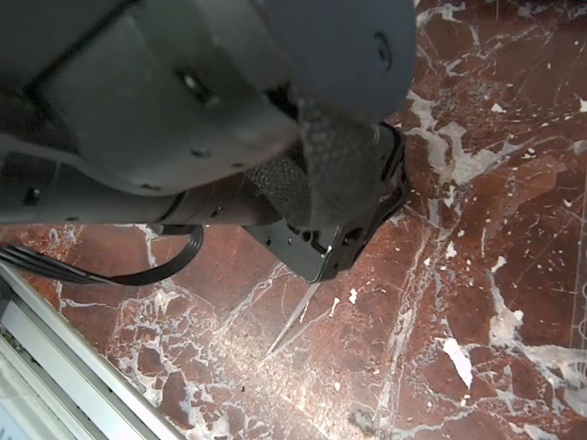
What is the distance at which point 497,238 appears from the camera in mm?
247

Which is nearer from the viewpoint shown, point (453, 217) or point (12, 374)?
point (453, 217)

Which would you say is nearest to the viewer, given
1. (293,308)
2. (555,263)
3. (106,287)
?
(555,263)

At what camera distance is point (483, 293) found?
0.245 metres

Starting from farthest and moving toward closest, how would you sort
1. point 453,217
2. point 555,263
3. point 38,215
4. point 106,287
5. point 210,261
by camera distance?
point 106,287 > point 210,261 > point 453,217 > point 555,263 > point 38,215

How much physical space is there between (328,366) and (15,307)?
0.302 metres

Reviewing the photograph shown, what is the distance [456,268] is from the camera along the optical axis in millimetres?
254

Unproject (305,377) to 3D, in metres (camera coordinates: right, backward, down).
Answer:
(0.009, -0.282, 0.100)

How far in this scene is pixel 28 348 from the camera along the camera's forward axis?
0.388 m

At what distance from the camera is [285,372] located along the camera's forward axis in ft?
0.947

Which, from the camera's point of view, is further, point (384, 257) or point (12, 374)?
point (12, 374)

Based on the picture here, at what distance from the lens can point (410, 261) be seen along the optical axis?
0.266 metres

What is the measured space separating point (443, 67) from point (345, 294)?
0.154 m

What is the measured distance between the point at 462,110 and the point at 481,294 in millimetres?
110

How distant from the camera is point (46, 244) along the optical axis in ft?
1.312

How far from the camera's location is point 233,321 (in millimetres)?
310

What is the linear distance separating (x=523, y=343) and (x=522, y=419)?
0.128 ft

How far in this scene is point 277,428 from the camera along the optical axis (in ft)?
0.933

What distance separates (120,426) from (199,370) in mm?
82

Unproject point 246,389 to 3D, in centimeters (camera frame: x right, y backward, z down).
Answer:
(-3.2, -29.8, 11.2)

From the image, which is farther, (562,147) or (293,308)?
(293,308)

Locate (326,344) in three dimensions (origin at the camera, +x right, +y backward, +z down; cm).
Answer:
(2.3, -28.0, 7.8)

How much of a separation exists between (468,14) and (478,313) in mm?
181
